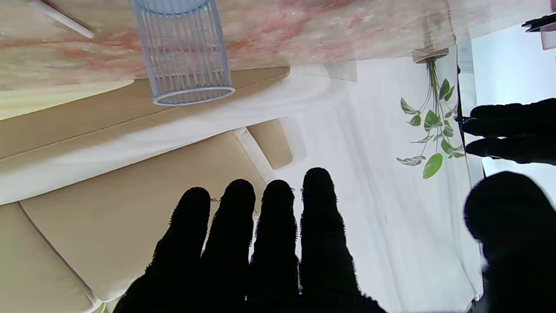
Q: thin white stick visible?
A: Yes.
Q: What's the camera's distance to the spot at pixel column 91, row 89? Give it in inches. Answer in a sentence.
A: Looking through the camera, the spot at pixel column 91, row 89 is about 17.5 inches away.
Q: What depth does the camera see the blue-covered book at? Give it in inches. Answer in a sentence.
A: This photo doesn't show any blue-covered book.
